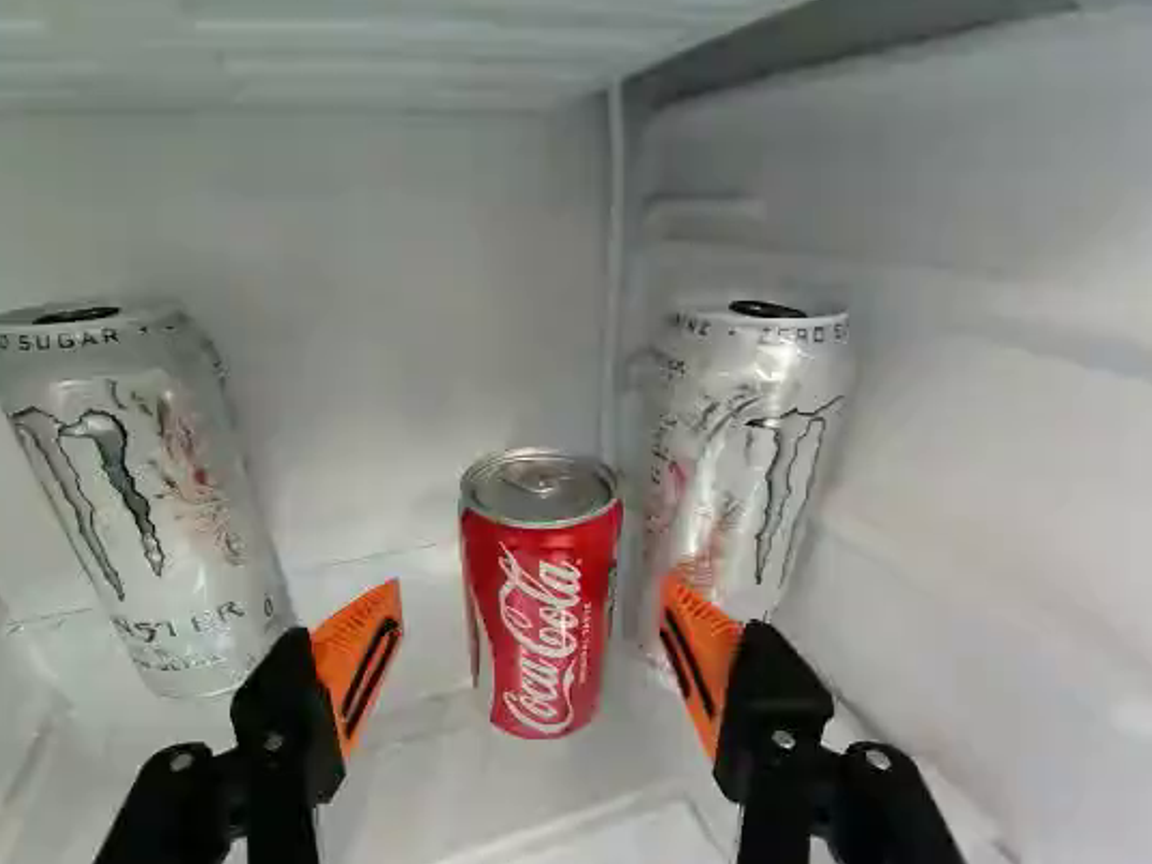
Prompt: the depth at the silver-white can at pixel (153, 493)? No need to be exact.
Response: 17 cm.

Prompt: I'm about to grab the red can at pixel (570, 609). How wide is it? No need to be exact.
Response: 5 cm.

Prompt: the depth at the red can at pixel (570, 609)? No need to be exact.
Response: 17 cm.

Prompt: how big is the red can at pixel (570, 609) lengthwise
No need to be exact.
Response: 11 cm.

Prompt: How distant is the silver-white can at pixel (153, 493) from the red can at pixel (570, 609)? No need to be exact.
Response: 15 cm.

